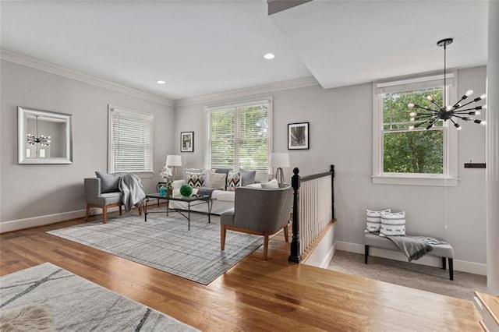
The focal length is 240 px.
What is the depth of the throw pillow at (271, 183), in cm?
299.8
